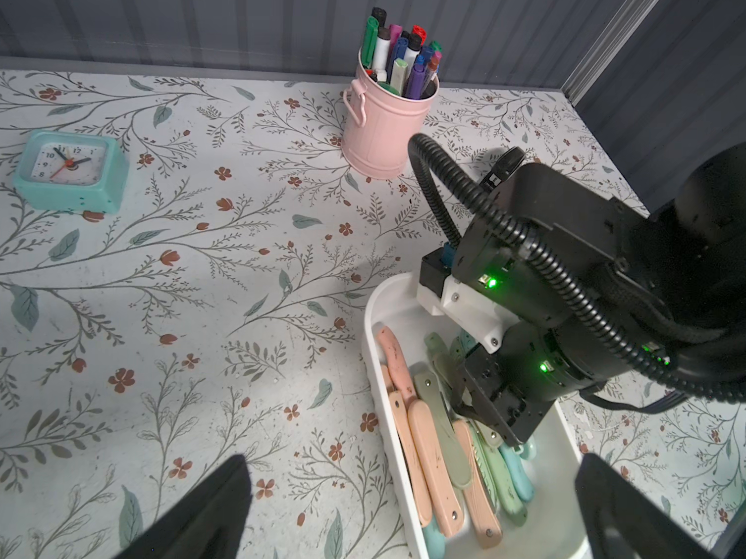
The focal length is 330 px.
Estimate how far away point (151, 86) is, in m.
0.381
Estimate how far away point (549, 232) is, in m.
0.144
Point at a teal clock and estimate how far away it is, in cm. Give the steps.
Location: (70, 175)
Opposite edges: (66, 210), (74, 134)
Span in the image = sqrt((74 - 66)^2 + (210 - 134)^2) = 76 px
Actual span ≈ 6.6 cm
Distance = focal length * actual span / span in the image = 330 * 6.6 / 76 = 28.7 cm
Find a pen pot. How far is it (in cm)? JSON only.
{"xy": [384, 119], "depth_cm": 36.8}
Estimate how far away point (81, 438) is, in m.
0.236
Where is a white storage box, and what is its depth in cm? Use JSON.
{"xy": [539, 550], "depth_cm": 26.6}
